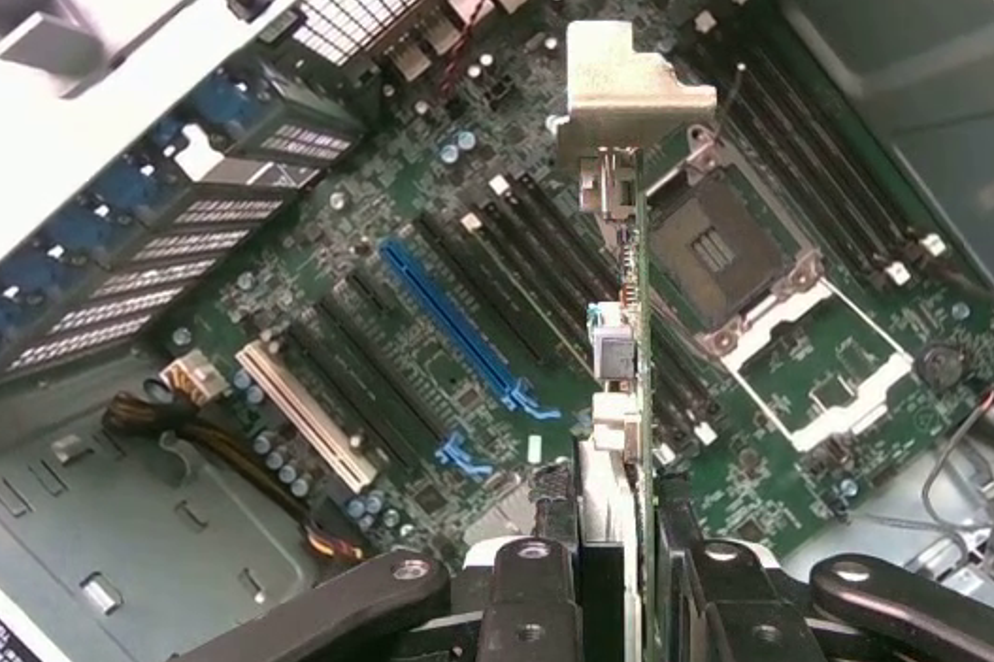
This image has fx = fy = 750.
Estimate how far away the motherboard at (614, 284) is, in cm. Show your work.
Actual span ≈ 30.9 cm
Edge pixels: (343, 517), (838, 92)
Span in the image = √((838 - 343)² + (517 - 92)²) = 652 px
Depth = focal length × actual span / span in the image = 750 × 30.9 / 652 = 35.5 cm
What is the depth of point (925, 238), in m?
0.337
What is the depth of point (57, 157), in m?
0.197
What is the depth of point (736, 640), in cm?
8.4
